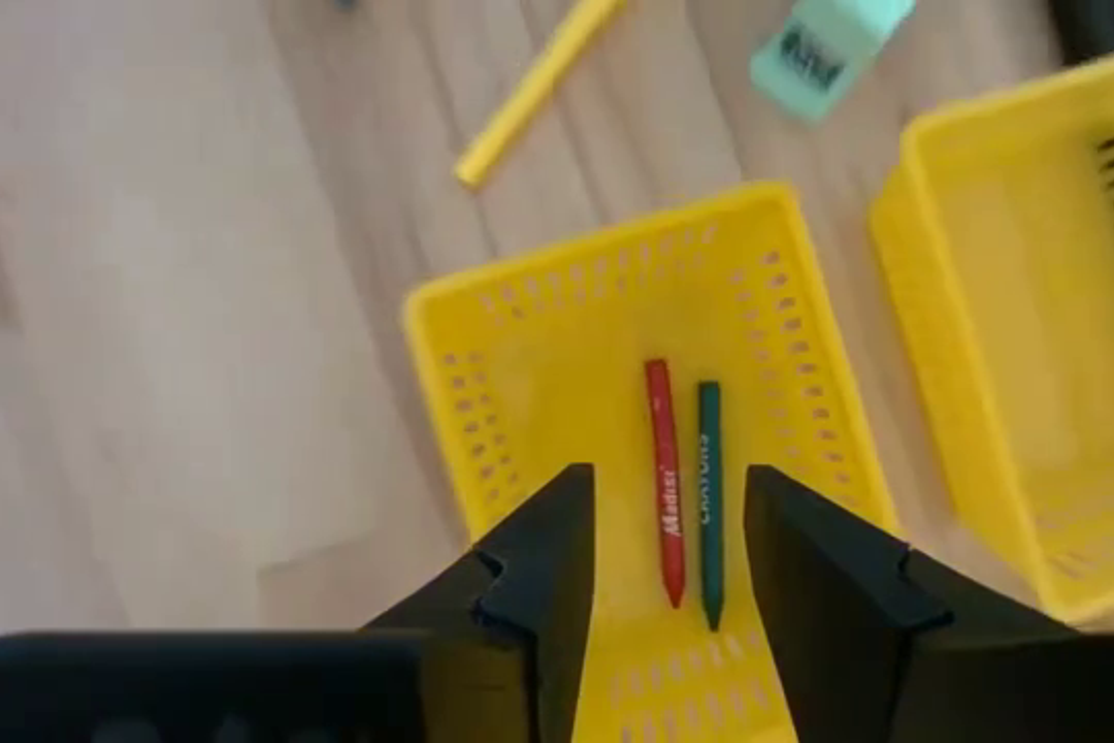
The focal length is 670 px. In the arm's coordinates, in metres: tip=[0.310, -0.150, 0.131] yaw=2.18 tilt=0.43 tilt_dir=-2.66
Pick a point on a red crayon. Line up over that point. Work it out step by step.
Red crayon: at (665, 506)
Going straight down, the gripper lands at: (625, 452)
Offset right in the image ≈ 0.014 m
Offset up in the image ≈ -0.018 m
Image right, in the arm's axes = (cos(yaw), sin(yaw)) = (cos(2.18), sin(2.18)) = (-0.572, 0.820)
Image up, in the arm's axes = (-sin(yaw), cos(yaw)) = (-0.820, -0.572)
Move = offset right × image right + offset up × image up = 0.014 × (-0.572, 0.820) + (-0.018) × (-0.820, -0.572) = (0.007, 0.022) m
Goal = tip + move = (0.310, -0.150) + (0.007, 0.022) = (0.317, -0.128) m
Length of the move = √(0.007² + 0.022²) = 0.023 m
Already lined up (within 0.02 m)? 0.023 ≥ 0.02, so no
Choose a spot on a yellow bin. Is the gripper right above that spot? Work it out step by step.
Yellow bin: at (518, 351)
Going straight down, the gripper lands at: (625, 452)
Offset right in the image ≈ -0.037 m
Offset up in the image ≈ 0.034 m
Image right, in the arm's axes = (cos(yaw), sin(yaw)) = (cos(2.18), sin(2.18)) = (-0.572, 0.820)
Image up, in the arm's axes = (-sin(yaw), cos(yaw)) = (-0.820, -0.572)
Move = offset right × image right + offset up × image up = -0.037 × (-0.572, 0.820) + 0.034 × (-0.820, -0.572) = (-0.007, -0.050) m
Goal = tip + move = (0.310, -0.150) + (-0.007, -0.050) = (0.303, -0.200) m
Length of the move = √((-0.007)² + (-0.050)²) = 0.050 m
Lined up (within 0.02 m)? 0.050 ≥ 0.02, so no
